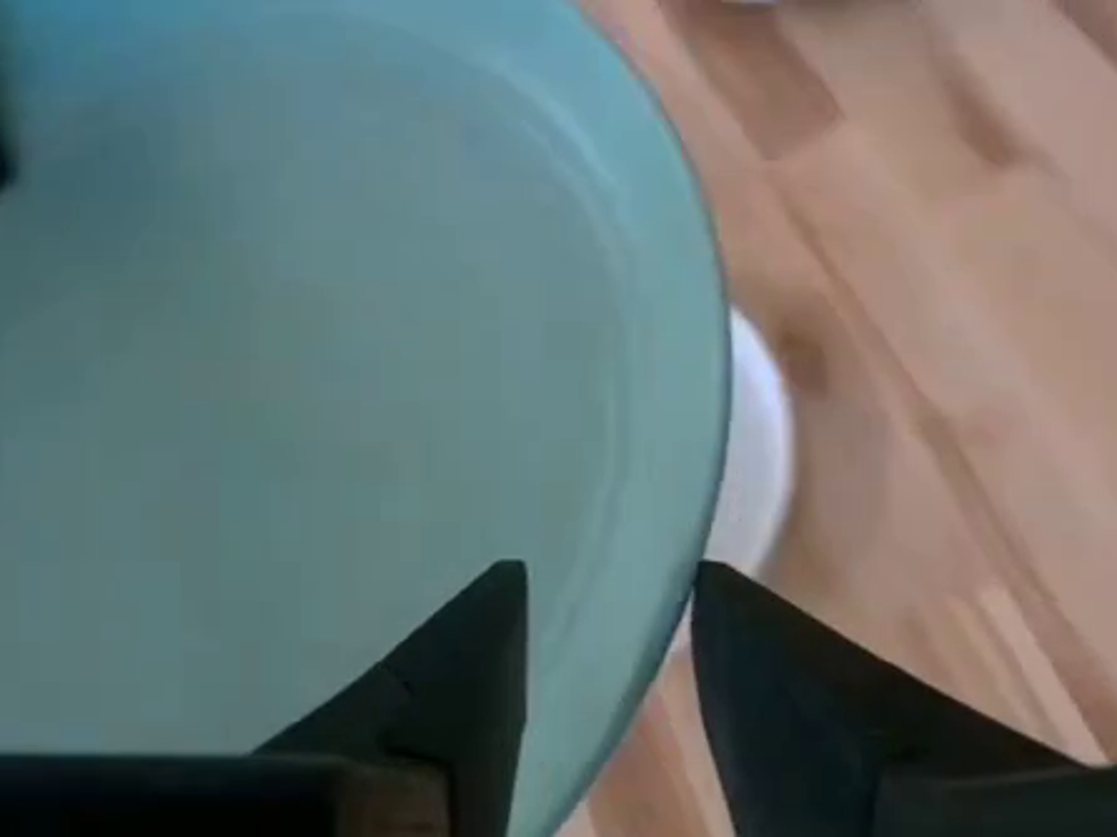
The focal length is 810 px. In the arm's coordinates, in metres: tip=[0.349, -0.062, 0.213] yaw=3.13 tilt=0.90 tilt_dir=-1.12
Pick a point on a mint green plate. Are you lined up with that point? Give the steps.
Mint green plate: at (176, 402)
Where the gripper would land if lowered straight down: (635, 606)
Gap right in the image ≈ -0.096 m
Gap up in the image ≈ 0.052 m
Image right, in the arm's axes = (cos(yaw), sin(yaw)) = (cos(3.13), sin(3.13)) = (-1.000, 0.012)
Image up, in the arm's axes = (-sin(yaw), cos(yaw)) = (-0.012, -1.000)
Move = gap right × image right + gap up × image up = -0.096 × (-1.000, 0.012) + 0.052 × (-0.012, -1.000) = (0.095, -0.053) m
New position = tip + move = (0.349, -0.062) + (0.095, -0.053) = (0.444, -0.115) m
Distance to move = √(0.095² + (-0.053)²) = 0.109 m
Lined up (within 0.02 m)? 0.109 ≥ 0.02, so no
